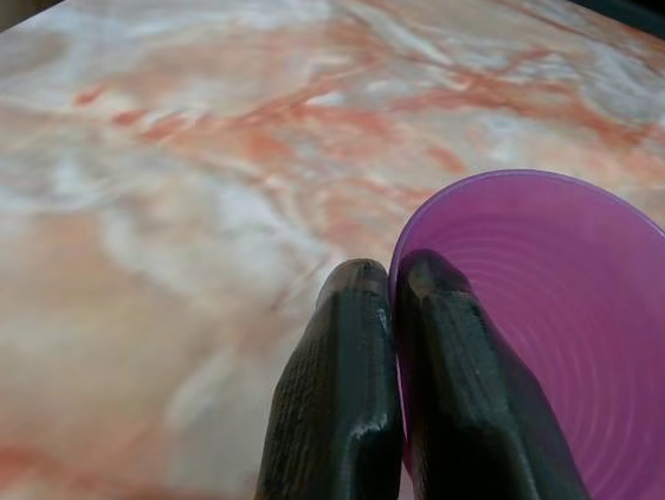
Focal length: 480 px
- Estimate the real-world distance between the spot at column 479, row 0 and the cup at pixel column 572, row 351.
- Roughly 52.4 cm.
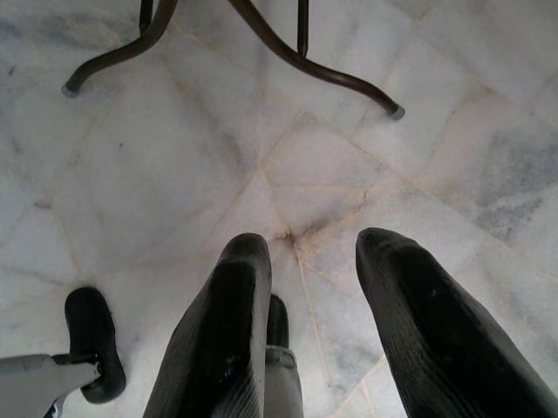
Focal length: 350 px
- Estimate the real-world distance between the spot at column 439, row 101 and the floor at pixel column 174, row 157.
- Roughly 52.8 cm.
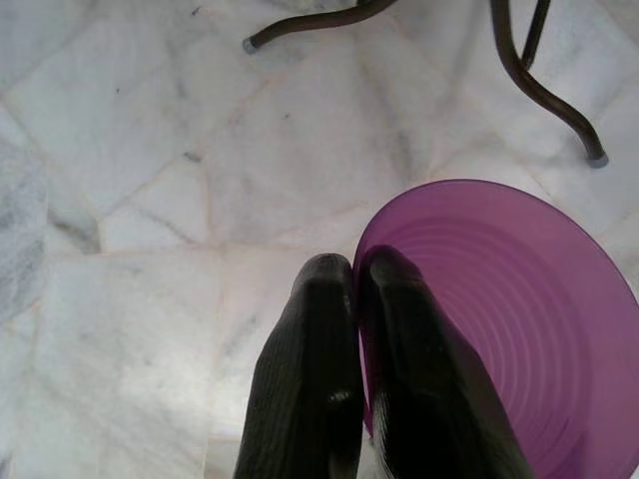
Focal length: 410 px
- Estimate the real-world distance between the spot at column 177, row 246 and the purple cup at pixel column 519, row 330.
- Roughly 63.5 cm.
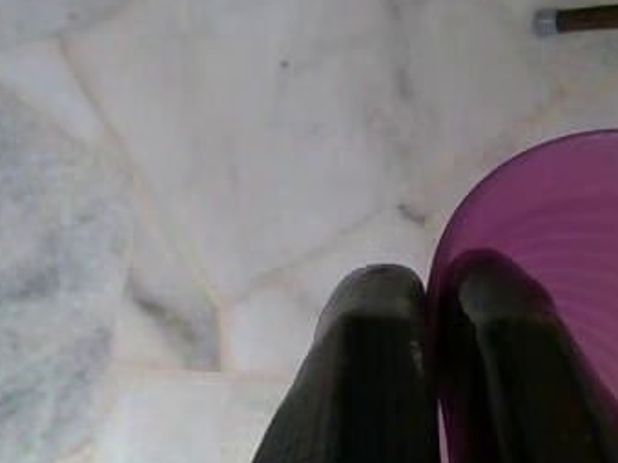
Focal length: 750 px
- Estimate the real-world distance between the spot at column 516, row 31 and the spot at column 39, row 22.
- Roughly 48.6 cm.
